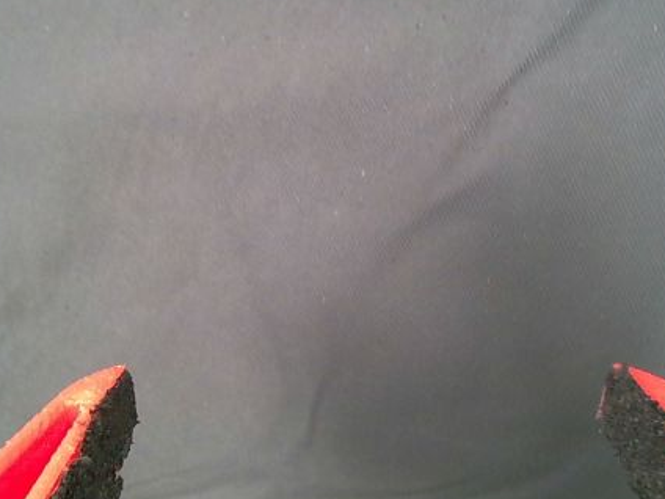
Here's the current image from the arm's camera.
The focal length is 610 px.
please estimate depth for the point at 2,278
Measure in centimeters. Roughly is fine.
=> About 20 centimeters.
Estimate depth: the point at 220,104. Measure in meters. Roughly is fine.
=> Roughly 0.18 meters.
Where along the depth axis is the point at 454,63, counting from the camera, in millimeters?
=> About 172 millimeters from the camera.
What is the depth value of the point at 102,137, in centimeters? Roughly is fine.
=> The depth is 19 centimeters.
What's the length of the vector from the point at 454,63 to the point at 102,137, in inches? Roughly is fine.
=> approx 4 inches
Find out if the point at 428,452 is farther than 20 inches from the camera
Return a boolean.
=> False
